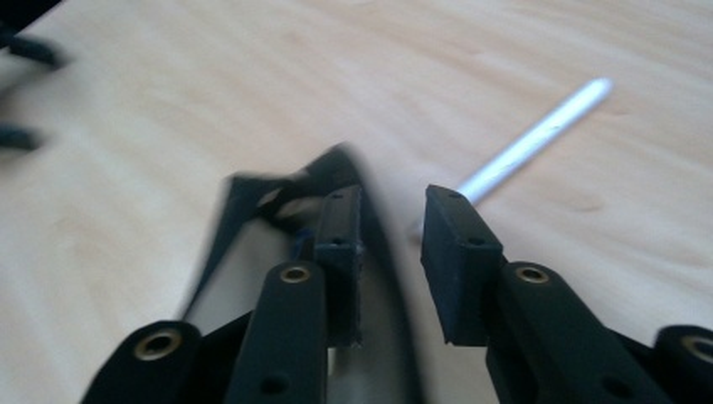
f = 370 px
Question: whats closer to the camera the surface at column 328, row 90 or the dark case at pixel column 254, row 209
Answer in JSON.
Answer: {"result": "dark case at pixel column 254, row 209"}

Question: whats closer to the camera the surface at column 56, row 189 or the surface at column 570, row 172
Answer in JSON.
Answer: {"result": "surface at column 570, row 172"}

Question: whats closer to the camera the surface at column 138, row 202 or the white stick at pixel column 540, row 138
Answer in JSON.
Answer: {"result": "white stick at pixel column 540, row 138"}

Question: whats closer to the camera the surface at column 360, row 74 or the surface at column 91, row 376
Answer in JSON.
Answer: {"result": "surface at column 91, row 376"}

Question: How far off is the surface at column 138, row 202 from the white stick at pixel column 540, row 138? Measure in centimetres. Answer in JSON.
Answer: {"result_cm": 26.6}

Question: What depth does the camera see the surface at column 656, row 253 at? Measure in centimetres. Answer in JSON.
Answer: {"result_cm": 18.1}

